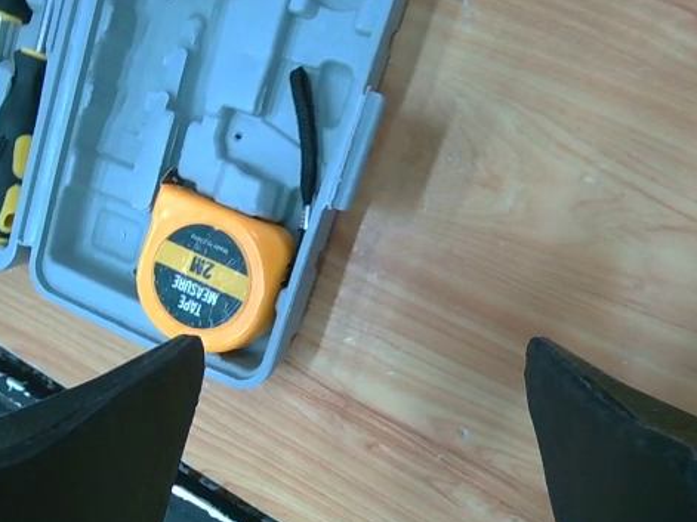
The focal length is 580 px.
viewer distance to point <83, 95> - 0.245 meters
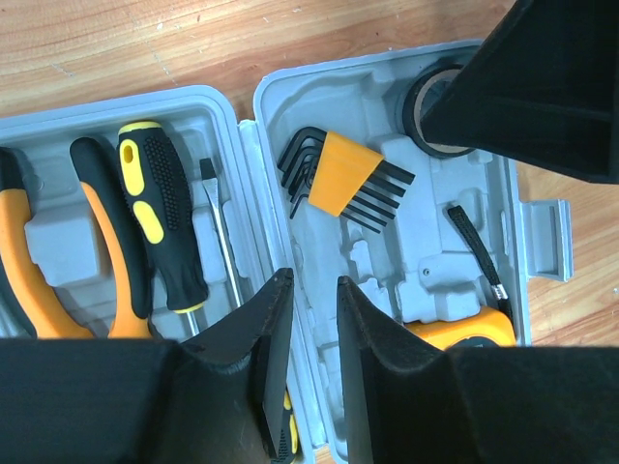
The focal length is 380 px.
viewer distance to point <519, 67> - 0.122 meters
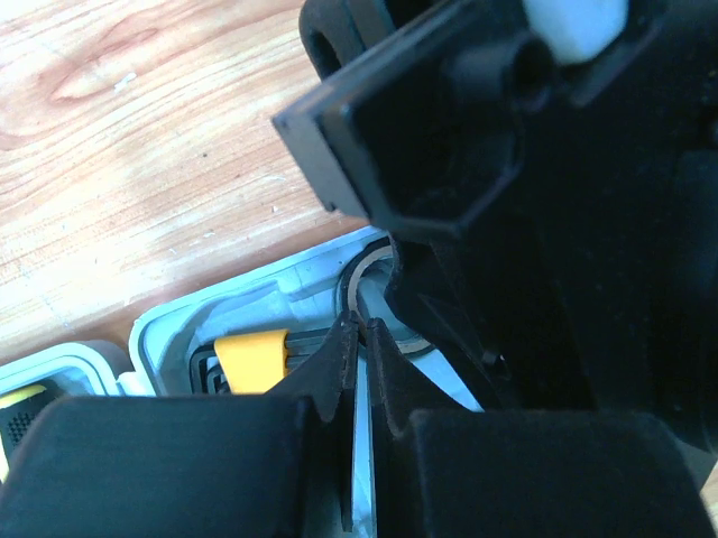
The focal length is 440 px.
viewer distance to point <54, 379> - 0.160 meters
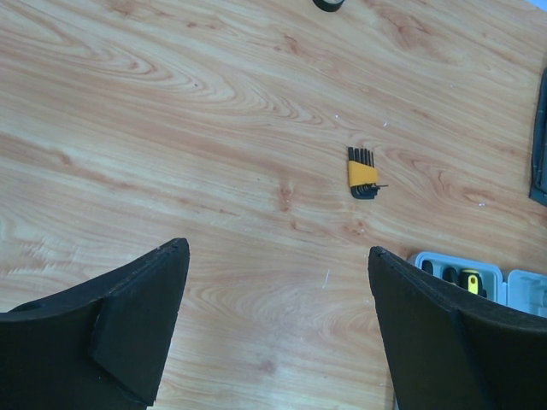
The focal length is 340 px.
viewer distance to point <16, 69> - 0.302 meters
